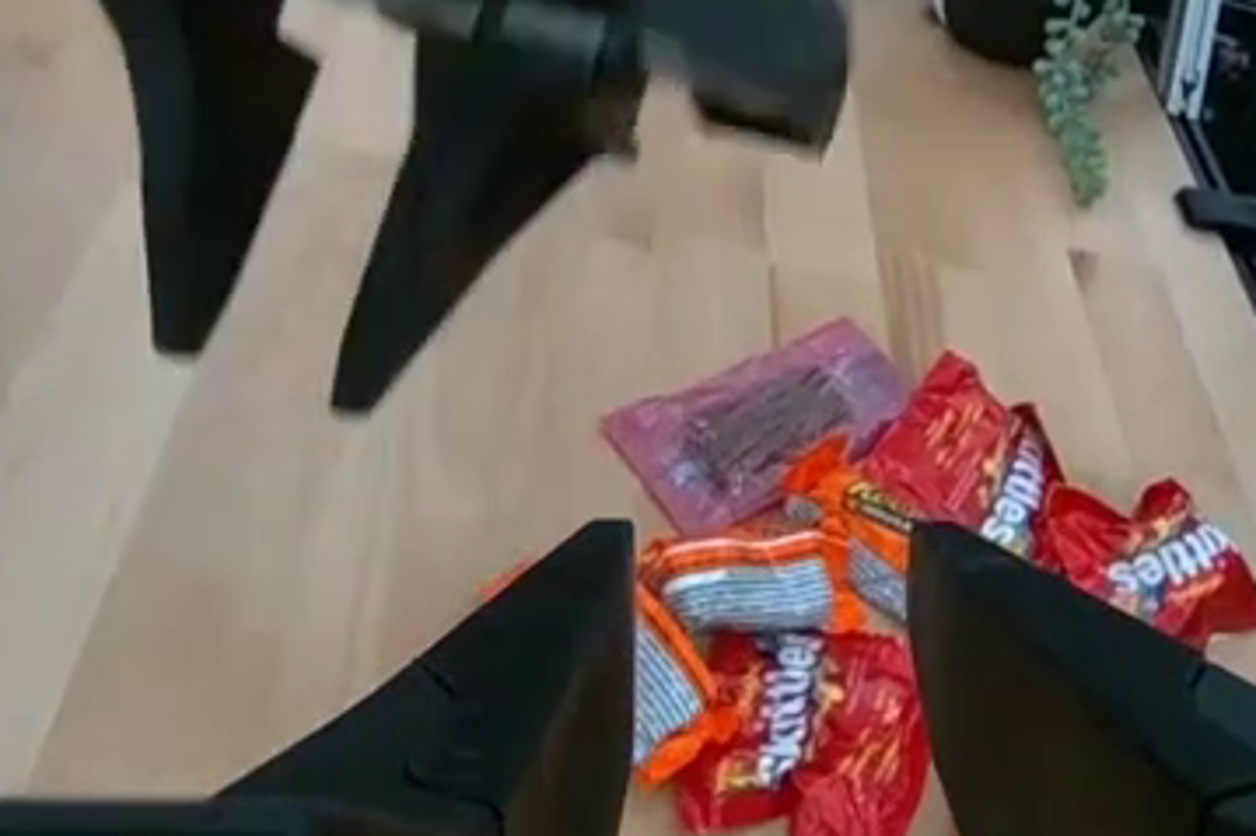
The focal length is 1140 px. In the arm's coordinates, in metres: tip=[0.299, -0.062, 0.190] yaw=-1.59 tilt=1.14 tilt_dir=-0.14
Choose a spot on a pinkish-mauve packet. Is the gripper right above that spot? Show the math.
Pinkish-mauve packet: pixel (704, 438)
Spot straight below the gripper: below the image
Offset right in the image ≈ 0.042 m
Offset up in the image ≈ 0.188 m
Image right, in the arm's axes = (cos(yaw), sin(yaw)) = (cos(-1.59), sin(-1.59)) = (-0.019, -1.000)
Image up, in the arm's axes = (-sin(yaw), cos(yaw)) = (1.000, -0.019)
Move = offset right · image right + offset up · image up = 0.042 · (-0.019, -1.000) + 0.188 · (1.000, -0.019) = (0.187, -0.046) m
New position = tip + move = (0.299, -0.062) + (0.187, -0.046) = (0.486, -0.108) m
Length of the move = √(0.187² + (-0.046)²) = 0.193 m
Lined up (within 0.02 m)? 0.193 ≥ 0.02, so no
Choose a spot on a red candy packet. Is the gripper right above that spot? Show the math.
Red candy packet: pixel (1156, 561)
Spot straight below the gripper: below the image
Offset right in the image ≈ 0.191 m
Offset up in the image ≈ 0.155 m
Image right, in the arm's axes = (cos(yaw), sin(yaw)) = (cos(-1.59), sin(-1.59)) = (-0.019, -1.000)
Image up, in the arm's axes = (-sin(yaw), cos(yaw)) = (1.000, -0.019)
Move = offset right · image right + offset up · image up = 0.191 · (-0.019, -1.000) + 0.155 · (1.000, -0.019) = (0.151, -0.194) m
New position = tip + move = (0.299, -0.062) + (0.151, -0.194) = (0.450, -0.256) m
Length of the move = √(0.151² + (-0.194)²) = 0.246 m
Lined up (within 0.02 m)? 0.246 ≥ 0.02, so no
